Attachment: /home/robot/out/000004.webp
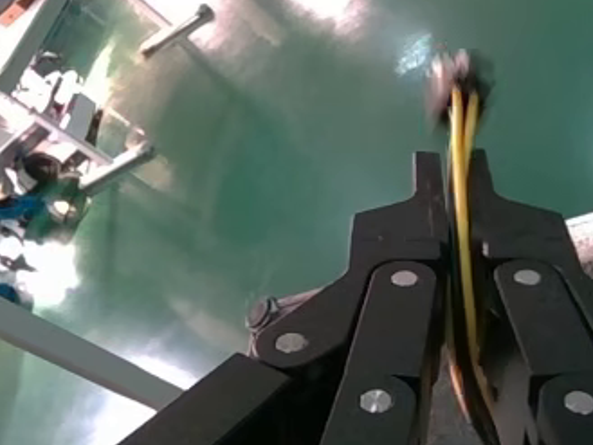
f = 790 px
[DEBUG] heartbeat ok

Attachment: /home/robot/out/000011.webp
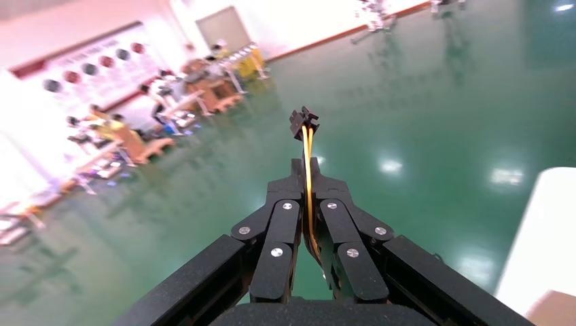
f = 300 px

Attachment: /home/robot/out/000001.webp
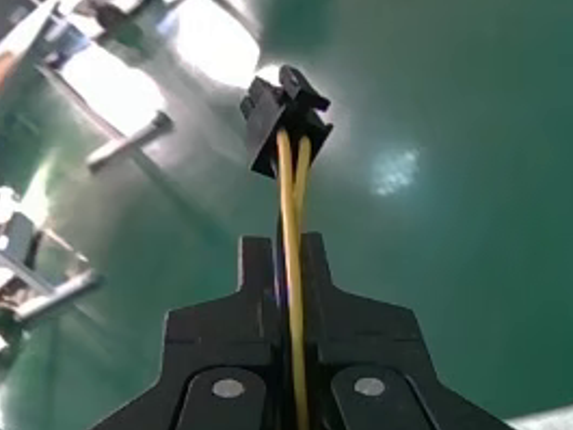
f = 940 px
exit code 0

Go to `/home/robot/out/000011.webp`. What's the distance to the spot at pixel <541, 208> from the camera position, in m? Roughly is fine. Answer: 0.7 m
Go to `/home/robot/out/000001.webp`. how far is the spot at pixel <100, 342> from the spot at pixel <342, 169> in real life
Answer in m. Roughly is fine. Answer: 1.2 m
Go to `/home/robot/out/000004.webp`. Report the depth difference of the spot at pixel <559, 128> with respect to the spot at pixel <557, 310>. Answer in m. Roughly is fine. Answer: 1.9 m
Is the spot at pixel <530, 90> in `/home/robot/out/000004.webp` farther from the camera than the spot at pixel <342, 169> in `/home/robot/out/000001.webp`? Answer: no
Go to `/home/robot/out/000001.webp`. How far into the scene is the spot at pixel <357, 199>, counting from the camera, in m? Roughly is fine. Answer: 2.9 m
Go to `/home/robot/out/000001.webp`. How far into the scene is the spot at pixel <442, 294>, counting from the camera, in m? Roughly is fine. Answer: 2.3 m
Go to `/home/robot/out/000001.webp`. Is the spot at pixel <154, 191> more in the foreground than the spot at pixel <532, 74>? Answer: no
